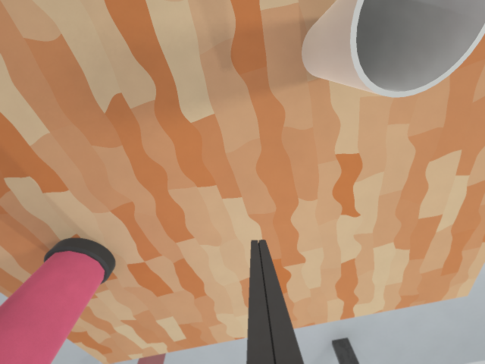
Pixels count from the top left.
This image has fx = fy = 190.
1. How far forward must the end effector still travel before its fingertips draw level with the cup at <392, 43>?
(A) 12.9in (B) 27.3in (C) 6.1in (D) 2.9in
D
2. How far forward must the end effector still travel before its fingertips draw level with pixel <263, 214>?
(A) 8.3in (B) 5.1in (C) 3.1in
B
3. How far forward must the end effector still travel before its fingertips draw level with pixel <330, 82>?
(A) 5.0in (B) 9.2in
A
